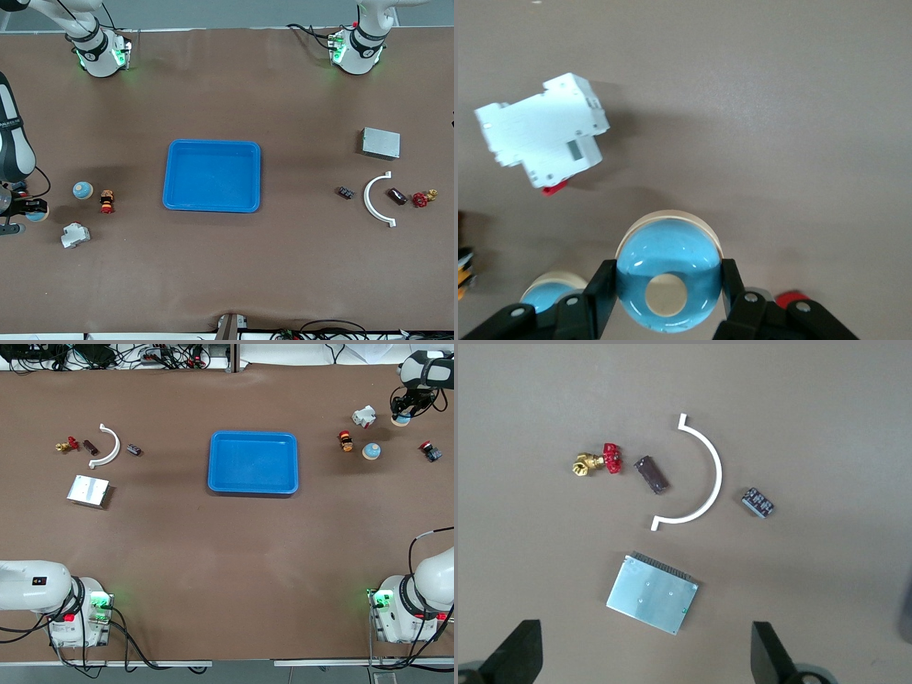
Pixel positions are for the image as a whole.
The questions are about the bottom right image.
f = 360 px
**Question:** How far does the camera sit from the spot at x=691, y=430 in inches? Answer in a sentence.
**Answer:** The depth of the spot at x=691, y=430 is 22.5 inches.

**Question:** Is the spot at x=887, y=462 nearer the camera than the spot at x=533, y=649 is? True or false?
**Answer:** False.

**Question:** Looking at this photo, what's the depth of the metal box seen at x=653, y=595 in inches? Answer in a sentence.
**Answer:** Relative to the camera, the metal box seen at x=653, y=595 sits at a depth of 23.5 inches.

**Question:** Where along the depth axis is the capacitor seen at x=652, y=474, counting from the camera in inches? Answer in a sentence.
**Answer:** In camera coordinates, the capacitor seen at x=652, y=474 has a depth of 22.8 inches.

